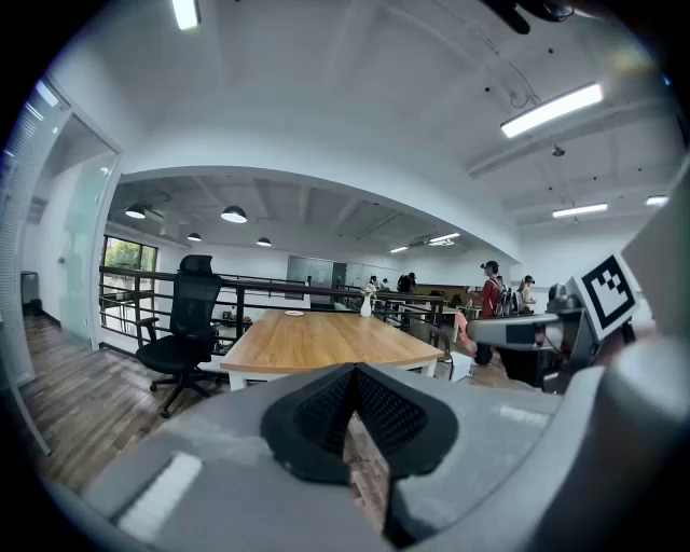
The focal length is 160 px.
I wonder if pixel (208, 347) is further away from the camera than pixel (244, 199).
Answer:
no
How much distance lies between the small white plate at (293, 313) and pixel (283, 232), point to point? Tell me briefly.
Answer:
I'd say 5.68 m.
What distance separates pixel (396, 205) from the camera? Tell me briefly.
Answer:
Depth: 1.93 m.
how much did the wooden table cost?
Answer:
i can't tell the table's price from a photo.
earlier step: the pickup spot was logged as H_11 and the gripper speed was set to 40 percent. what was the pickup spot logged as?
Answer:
the pickup spot was logged as H_11.
From this vantage point, how far off is the small white plate at (293, 313)? Tell me briefly.
Answer:
It's about 1.29 m away.
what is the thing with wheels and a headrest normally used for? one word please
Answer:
sitting
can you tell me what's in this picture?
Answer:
it's a fisheye view from a gripper in an open office, with a wooden table, a black chair, railings and a few people in the background.
